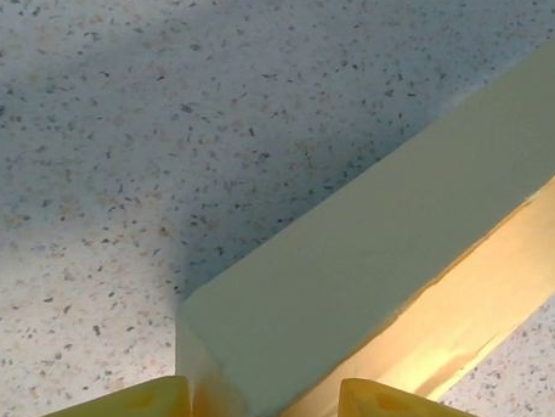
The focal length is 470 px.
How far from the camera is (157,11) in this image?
195mm

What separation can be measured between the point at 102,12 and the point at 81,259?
0.099 m

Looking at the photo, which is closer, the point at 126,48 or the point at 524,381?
the point at 126,48

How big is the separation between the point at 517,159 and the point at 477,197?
0.72 inches

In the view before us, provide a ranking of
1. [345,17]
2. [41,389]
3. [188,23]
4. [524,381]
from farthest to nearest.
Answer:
[524,381]
[345,17]
[188,23]
[41,389]

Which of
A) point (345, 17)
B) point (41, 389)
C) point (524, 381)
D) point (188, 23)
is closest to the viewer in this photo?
point (41, 389)

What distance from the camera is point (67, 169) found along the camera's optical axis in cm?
18.2

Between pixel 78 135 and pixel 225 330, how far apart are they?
0.121 m

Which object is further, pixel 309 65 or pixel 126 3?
pixel 309 65

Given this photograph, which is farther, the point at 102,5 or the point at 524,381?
the point at 524,381

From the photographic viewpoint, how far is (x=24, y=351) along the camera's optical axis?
0.175 m

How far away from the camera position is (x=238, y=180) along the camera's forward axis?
204 mm

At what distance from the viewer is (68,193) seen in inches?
7.17

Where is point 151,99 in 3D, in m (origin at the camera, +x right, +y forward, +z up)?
(-0.052, 0.194, 0.045)

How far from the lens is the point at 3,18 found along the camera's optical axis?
0.579 ft

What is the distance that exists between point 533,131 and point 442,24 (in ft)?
0.424

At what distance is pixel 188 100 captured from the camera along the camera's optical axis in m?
0.199

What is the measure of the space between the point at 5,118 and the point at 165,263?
0.270 feet

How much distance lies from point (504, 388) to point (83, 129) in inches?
9.43

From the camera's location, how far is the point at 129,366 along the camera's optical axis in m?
0.187

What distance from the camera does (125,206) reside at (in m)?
0.189

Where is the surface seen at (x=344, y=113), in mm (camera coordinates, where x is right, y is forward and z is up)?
(31, 222, 44)

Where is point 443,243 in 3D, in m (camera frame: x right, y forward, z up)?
(0.038, 0.109, -0.008)
